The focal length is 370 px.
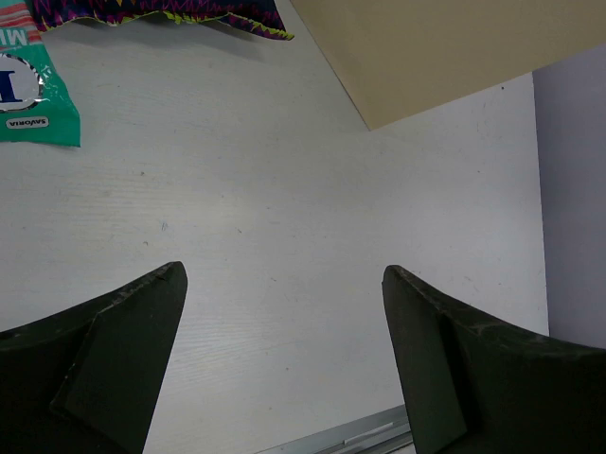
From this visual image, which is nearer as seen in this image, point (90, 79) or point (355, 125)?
point (90, 79)

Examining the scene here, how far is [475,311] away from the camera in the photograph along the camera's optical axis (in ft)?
0.314

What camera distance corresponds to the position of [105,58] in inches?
11.18

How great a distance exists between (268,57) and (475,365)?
0.358 metres

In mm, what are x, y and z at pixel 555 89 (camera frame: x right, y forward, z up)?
(483, 684, 263)

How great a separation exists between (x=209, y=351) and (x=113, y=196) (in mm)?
148

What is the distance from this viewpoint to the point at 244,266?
337mm

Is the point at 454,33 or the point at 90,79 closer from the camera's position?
the point at 90,79

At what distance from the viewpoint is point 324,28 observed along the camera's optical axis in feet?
1.240

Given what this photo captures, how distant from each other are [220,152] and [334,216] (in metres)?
0.138

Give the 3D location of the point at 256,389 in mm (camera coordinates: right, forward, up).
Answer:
(-36, 336, -144)

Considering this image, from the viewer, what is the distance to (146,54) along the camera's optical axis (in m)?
0.301

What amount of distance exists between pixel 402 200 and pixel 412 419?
37.1 centimetres

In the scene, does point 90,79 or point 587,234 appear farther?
point 587,234

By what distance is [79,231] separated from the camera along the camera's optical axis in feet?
0.878

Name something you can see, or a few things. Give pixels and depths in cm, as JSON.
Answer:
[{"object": "teal packet", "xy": [33, 95], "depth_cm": 23.6}]

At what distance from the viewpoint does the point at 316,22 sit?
0.378 meters

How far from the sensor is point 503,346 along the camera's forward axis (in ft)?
0.222
